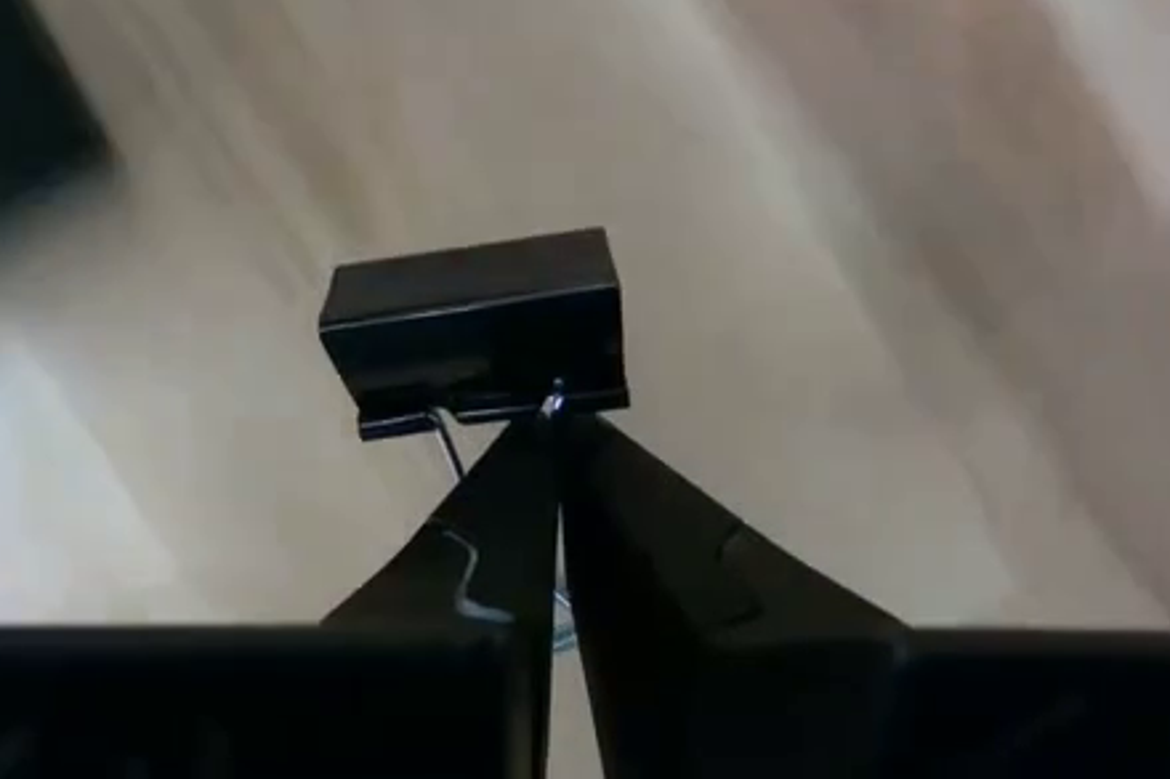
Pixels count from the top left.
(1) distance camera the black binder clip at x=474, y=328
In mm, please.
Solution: The camera is 98 mm from the black binder clip at x=474, y=328.
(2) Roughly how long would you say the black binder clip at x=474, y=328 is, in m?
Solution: Estimated 0.034 m.
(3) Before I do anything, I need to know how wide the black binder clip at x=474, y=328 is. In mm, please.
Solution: Around 21 mm across.
